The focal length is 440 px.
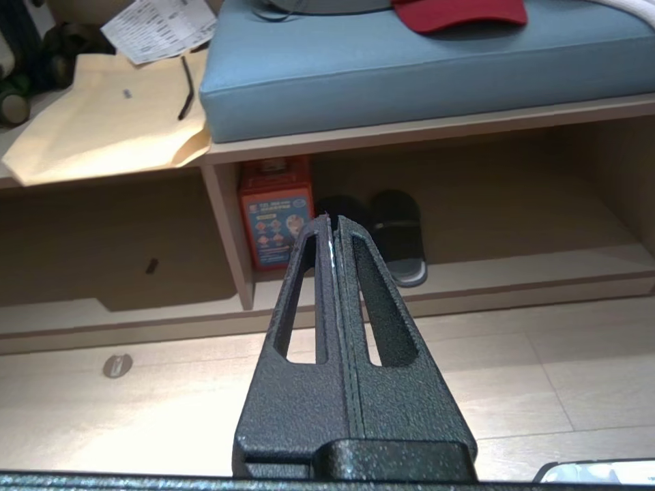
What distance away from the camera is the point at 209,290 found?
90.0 cm

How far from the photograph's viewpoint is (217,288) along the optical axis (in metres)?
0.90

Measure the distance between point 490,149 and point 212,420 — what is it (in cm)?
93.9

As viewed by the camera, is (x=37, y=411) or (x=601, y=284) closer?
(x=37, y=411)

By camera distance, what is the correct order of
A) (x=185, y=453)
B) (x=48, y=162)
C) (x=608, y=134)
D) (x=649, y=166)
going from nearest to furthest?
(x=48, y=162)
(x=185, y=453)
(x=649, y=166)
(x=608, y=134)

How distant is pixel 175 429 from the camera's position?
0.76m

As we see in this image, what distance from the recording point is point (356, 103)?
0.61 meters

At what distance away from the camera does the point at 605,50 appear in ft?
1.99

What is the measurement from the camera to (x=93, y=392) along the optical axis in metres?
0.82

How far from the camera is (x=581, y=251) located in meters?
0.93

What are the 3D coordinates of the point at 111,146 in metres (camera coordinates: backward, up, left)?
(-0.617, 0.143, 0.311)

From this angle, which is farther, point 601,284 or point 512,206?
point 512,206

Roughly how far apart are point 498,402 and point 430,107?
1.679 feet

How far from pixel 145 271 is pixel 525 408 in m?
0.78

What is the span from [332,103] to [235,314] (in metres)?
0.45

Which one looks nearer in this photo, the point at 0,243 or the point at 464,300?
the point at 464,300

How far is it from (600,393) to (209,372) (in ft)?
2.28

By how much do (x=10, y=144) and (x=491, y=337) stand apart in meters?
0.91

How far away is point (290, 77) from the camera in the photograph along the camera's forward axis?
1.930 ft

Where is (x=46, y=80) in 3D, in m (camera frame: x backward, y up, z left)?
(-0.808, 0.317, 0.538)

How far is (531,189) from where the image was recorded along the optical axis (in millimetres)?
1070

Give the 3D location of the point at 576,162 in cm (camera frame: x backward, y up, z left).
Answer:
(-110.9, 19.9, -59.4)

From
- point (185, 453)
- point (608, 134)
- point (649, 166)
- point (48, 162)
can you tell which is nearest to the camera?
point (48, 162)
